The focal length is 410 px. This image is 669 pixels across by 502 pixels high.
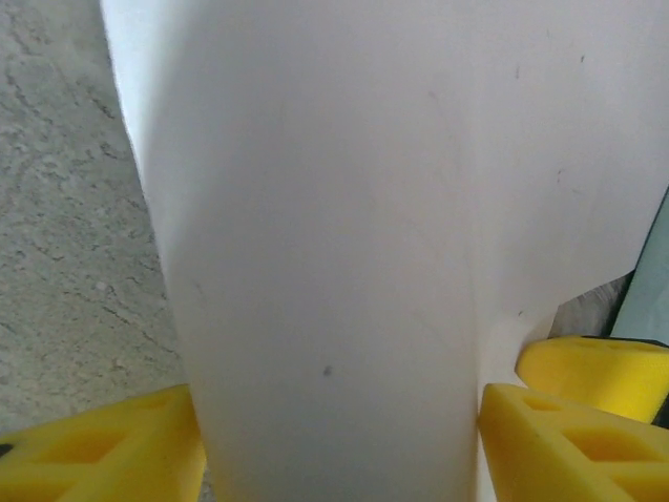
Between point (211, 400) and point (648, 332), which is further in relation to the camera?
point (648, 332)

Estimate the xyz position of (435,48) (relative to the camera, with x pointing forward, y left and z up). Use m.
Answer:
(0.112, -0.028, 0.055)

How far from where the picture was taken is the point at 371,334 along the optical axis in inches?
2.95

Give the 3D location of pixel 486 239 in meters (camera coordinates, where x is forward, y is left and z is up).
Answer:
(0.146, -0.054, 0.004)

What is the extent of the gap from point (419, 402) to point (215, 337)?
0.133 ft

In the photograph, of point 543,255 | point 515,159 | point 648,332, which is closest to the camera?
point 515,159

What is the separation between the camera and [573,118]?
0.514 ft

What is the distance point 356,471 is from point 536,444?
1.23 inches

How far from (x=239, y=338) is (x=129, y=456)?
0.92 inches

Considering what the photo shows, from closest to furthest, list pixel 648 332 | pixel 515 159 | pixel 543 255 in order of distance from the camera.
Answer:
1. pixel 515 159
2. pixel 543 255
3. pixel 648 332

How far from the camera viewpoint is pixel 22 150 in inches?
2.90

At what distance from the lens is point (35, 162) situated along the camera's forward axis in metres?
0.075

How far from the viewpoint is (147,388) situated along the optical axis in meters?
0.095

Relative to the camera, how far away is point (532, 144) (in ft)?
0.484

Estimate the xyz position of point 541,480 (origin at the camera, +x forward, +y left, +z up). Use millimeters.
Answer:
(65, -33, -37)

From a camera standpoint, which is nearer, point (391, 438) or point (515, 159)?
point (391, 438)

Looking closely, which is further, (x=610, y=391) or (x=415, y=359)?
(x=610, y=391)

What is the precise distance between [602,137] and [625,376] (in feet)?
0.319

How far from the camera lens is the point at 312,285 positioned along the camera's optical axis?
7.2cm

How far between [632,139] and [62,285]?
222 mm

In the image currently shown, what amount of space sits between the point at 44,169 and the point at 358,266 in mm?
61

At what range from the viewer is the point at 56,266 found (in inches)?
3.16

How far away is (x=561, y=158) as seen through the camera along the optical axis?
0.518ft
